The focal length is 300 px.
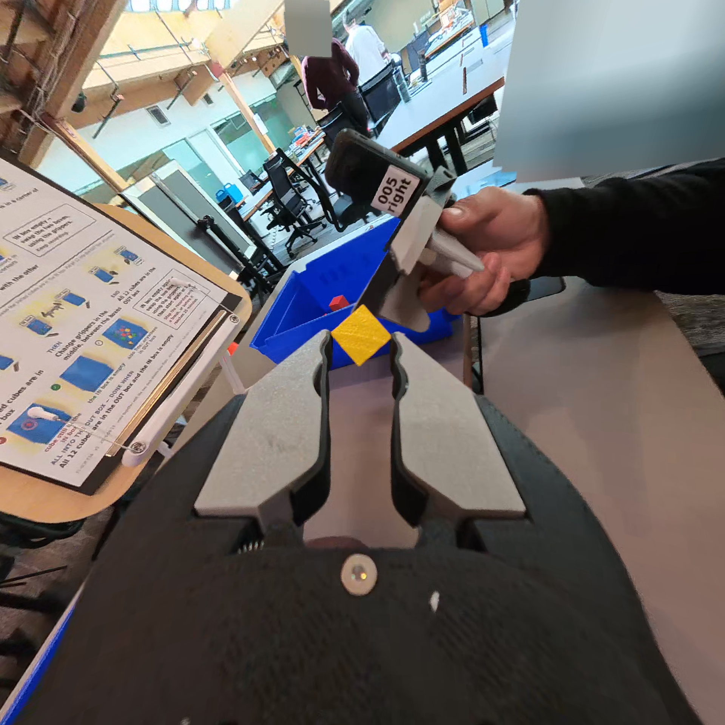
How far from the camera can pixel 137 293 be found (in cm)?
37.3

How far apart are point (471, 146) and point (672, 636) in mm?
3838

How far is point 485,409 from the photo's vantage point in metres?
0.089

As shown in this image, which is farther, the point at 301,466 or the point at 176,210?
the point at 176,210

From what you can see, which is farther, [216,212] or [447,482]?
[216,212]

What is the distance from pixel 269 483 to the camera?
0.223 feet

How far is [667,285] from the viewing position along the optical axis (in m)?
0.286

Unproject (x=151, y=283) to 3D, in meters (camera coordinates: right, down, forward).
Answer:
(-0.269, -0.101, 0.387)

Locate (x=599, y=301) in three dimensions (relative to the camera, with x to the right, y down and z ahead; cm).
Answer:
(24.2, -6.3, 31.1)

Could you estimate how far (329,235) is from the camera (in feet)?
12.547

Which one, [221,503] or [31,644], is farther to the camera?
[31,644]

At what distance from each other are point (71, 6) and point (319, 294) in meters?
5.651

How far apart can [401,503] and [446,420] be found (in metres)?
0.025

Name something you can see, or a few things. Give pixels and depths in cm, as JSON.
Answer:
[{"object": "small yellow cube", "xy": [361, 334], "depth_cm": 13.6}, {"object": "grey worktop", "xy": [588, 392], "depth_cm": 25.8}]

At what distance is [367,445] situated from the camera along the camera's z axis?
0.349 m

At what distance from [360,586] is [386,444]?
287 millimetres

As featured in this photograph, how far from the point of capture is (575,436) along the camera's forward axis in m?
0.242

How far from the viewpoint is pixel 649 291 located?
11.41 inches
